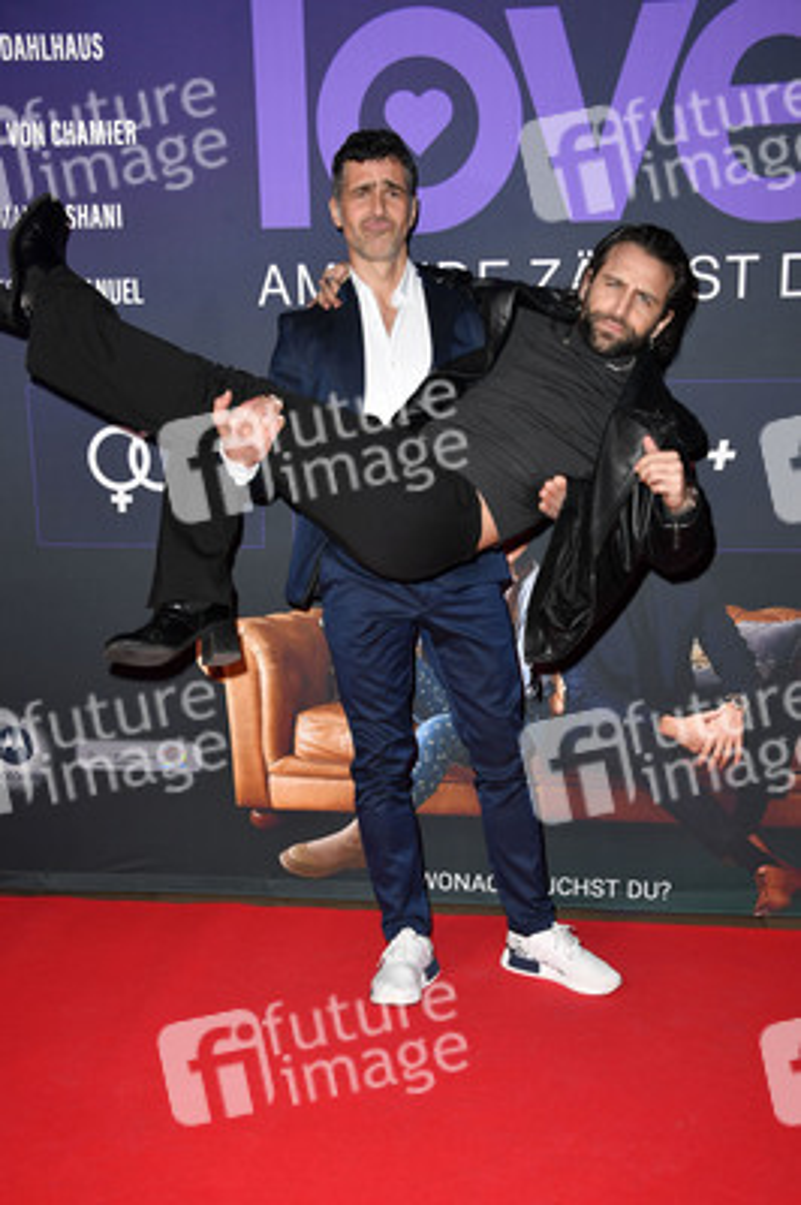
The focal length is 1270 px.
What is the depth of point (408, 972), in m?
2.776
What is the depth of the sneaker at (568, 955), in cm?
287.4
